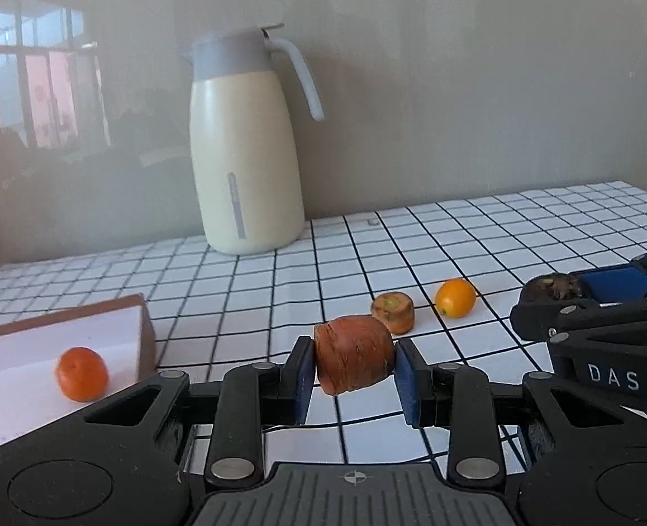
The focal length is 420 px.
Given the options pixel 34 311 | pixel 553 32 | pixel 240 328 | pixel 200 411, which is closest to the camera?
pixel 200 411

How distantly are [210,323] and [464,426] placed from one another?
336 millimetres

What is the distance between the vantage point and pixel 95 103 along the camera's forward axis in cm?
53.8

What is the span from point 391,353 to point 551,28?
0.661m

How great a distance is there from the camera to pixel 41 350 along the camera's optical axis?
32.2 centimetres

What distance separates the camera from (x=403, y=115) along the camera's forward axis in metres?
0.580

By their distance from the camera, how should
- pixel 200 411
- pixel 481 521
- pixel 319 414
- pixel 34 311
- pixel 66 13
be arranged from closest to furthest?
pixel 481 521, pixel 200 411, pixel 319 414, pixel 34 311, pixel 66 13

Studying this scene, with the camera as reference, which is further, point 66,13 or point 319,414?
point 66,13

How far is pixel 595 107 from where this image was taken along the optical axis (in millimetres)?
582

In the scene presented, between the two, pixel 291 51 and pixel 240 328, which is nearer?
pixel 240 328

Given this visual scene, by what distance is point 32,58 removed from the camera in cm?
49.5

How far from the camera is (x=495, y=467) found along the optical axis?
0.060 meters

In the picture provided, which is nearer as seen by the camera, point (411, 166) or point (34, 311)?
point (34, 311)

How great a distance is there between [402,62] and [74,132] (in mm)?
516

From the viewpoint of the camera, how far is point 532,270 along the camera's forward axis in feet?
1.289

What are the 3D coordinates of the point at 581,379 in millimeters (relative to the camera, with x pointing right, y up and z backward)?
(83, -39, -114)

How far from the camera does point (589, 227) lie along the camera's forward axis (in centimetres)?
46.5

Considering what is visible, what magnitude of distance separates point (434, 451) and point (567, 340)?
0.129 meters

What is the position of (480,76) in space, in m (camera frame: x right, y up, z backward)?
(0.236, 0.285, -0.561)

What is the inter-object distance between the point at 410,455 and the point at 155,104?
56.2 cm

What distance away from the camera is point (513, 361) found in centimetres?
27.7

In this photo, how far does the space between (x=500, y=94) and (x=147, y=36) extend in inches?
21.53

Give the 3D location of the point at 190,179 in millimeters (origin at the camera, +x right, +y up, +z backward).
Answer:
(-201, 123, -595)
